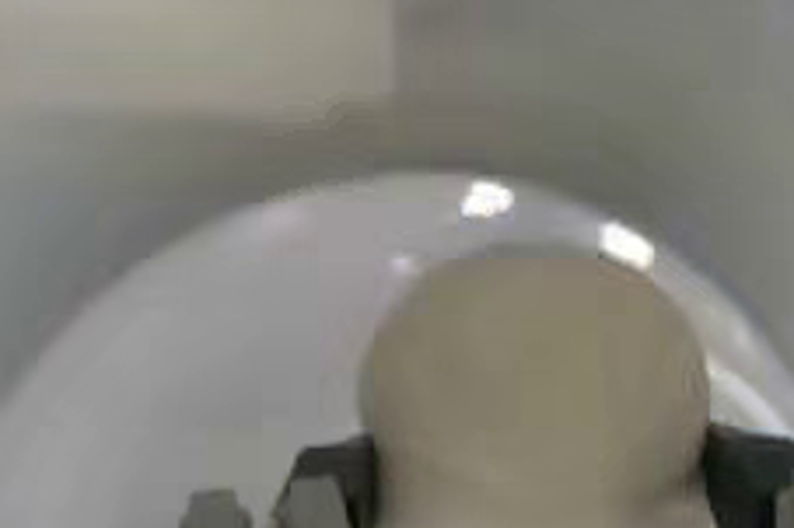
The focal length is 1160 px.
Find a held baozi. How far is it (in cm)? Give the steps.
Location: (533, 396)
Edges: (362, 407), (708, 400)
Size in the image = √((708 − 362)² + (407 − 400)²) = 346 px
Physical size ≈ 6.8 cm
Depth = focal length × physical size ÷ size in the image = 1160 × 6.8 ÷ 346 = 22.8 cm
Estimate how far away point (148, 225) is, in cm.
38.7
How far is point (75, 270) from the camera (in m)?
0.38
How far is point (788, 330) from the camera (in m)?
0.43
